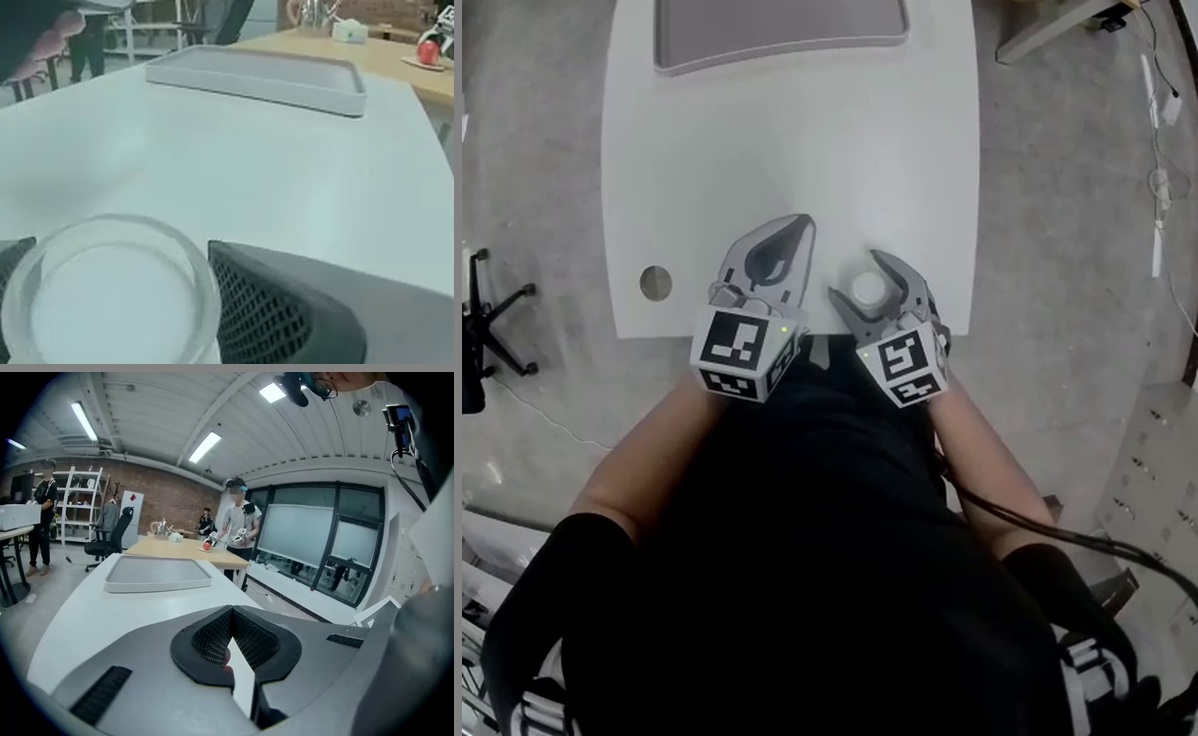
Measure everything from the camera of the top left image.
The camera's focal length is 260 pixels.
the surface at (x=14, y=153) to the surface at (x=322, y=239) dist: 31 cm
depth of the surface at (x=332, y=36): 116 cm
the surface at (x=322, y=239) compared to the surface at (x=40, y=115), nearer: the surface at (x=322, y=239)
